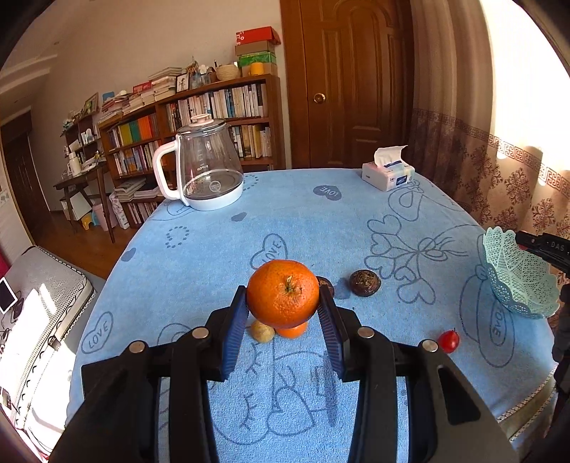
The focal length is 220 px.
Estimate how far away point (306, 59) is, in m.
1.032
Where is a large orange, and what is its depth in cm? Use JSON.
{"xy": [282, 293], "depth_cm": 10.0}
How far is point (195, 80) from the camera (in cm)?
104.8
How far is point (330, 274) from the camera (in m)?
0.304
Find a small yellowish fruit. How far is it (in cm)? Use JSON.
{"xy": [263, 332], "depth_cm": 21.7}
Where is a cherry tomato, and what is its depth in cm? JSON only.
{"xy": [448, 341], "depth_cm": 17.4}
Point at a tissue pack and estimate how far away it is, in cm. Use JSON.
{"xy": [387, 175], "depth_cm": 46.6}
